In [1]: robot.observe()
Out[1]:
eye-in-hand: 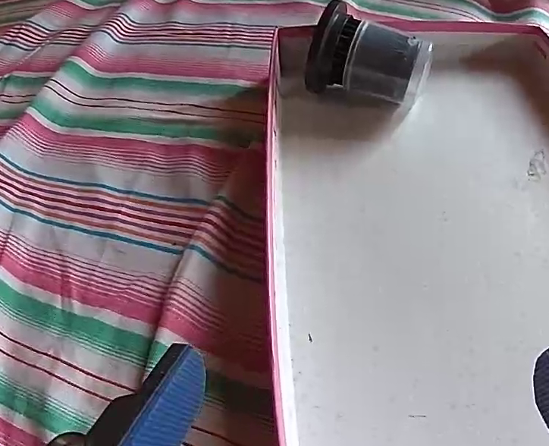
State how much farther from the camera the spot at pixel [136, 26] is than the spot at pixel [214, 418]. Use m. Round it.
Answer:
Roughly 0.21 meters.
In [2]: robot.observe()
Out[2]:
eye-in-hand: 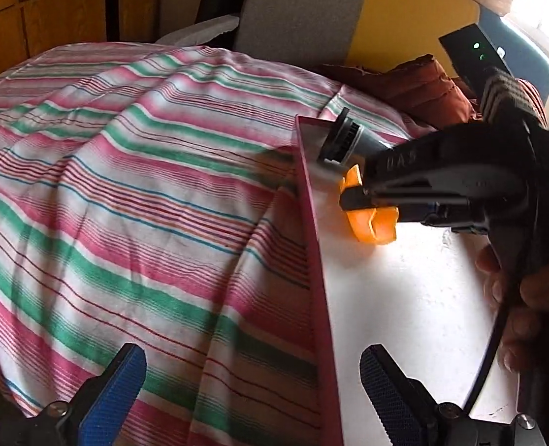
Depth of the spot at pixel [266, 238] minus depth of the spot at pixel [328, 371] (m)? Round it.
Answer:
Around 0.07 meters deeper.
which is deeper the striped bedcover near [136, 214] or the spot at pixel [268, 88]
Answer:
The spot at pixel [268, 88] is more distant.
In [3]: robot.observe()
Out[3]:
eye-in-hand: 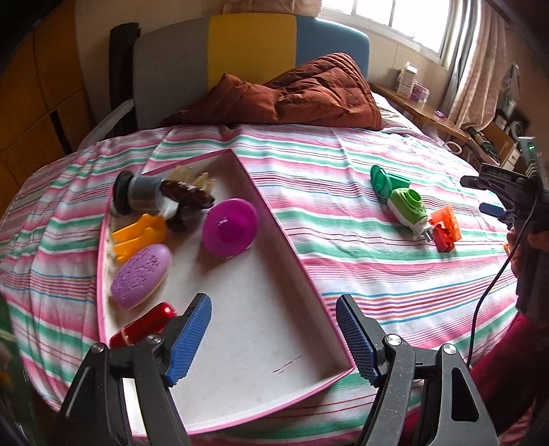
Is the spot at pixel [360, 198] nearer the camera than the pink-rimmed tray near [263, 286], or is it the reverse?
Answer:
The closer one is the pink-rimmed tray near [263, 286].
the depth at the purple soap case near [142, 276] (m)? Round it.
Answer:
The depth is 0.16 meters.
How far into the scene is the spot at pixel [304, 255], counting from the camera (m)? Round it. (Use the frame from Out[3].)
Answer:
Roughly 0.21 meters.
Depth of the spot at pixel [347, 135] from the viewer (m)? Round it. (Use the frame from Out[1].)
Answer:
The camera is 0.25 meters from the spot at pixel [347, 135].
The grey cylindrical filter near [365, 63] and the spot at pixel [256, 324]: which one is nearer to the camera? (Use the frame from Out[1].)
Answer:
That would be the spot at pixel [256, 324].
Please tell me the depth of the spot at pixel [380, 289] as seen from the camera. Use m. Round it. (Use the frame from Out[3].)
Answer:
Its depth is about 0.20 meters.
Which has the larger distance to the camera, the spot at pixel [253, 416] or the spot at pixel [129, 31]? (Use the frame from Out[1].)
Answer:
The spot at pixel [129, 31] is the more distant one.
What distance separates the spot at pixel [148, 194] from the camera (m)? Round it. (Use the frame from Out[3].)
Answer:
0.21 meters or so.
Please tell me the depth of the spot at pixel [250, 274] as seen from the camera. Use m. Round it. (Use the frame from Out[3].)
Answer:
Its depth is about 0.20 meters.
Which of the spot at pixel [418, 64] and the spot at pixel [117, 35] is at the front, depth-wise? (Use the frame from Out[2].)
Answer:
The spot at pixel [418, 64], I think.
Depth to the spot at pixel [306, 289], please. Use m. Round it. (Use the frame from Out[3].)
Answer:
0.17 meters.
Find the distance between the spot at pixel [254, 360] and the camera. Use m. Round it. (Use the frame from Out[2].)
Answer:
Roughly 0.15 meters.
